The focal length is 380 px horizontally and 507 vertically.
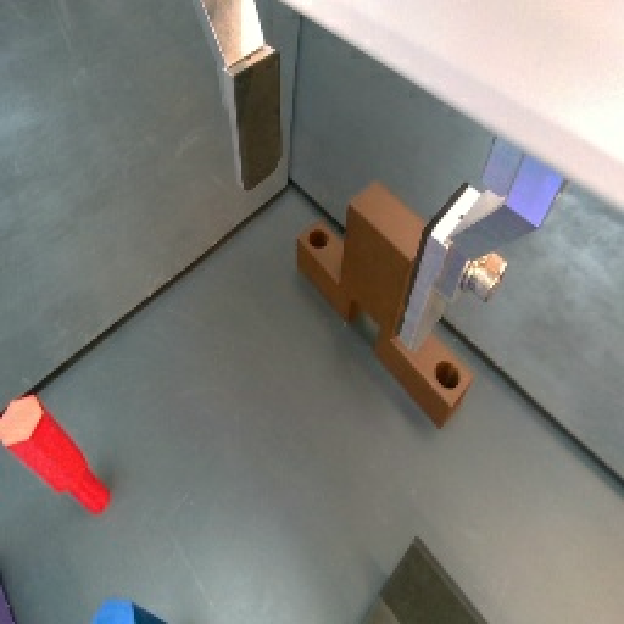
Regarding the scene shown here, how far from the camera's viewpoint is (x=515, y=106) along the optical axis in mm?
64

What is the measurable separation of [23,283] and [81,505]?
0.144m

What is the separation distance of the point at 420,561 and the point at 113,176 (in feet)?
1.106

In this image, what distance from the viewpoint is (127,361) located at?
13.25 inches

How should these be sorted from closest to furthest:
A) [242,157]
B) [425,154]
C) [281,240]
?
1. [242,157]
2. [425,154]
3. [281,240]

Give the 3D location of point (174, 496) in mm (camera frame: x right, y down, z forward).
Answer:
(-97, 101, 283)

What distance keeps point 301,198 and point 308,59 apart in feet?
0.386

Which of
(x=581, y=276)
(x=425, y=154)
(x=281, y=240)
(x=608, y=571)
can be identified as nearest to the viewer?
(x=608, y=571)

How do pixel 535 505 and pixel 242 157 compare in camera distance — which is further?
pixel 535 505

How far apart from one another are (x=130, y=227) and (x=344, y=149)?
22.2 centimetres

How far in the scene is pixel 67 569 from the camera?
0.850 feet

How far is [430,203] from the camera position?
0.358m

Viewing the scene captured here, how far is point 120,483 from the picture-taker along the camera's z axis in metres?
0.287

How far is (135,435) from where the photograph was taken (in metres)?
0.305

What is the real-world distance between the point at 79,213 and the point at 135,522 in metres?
0.200

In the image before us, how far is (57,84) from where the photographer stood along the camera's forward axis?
314 millimetres

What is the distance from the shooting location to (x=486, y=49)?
6.6cm

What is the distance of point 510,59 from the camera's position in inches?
2.54

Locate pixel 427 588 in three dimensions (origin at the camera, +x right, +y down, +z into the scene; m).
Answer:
(0.075, 0.125, 0.230)

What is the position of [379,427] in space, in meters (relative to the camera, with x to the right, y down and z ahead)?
(0.060, 0.069, 0.310)

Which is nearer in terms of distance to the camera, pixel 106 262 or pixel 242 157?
pixel 242 157

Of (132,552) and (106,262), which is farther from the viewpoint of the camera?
(106,262)

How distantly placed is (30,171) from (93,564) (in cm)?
23.5
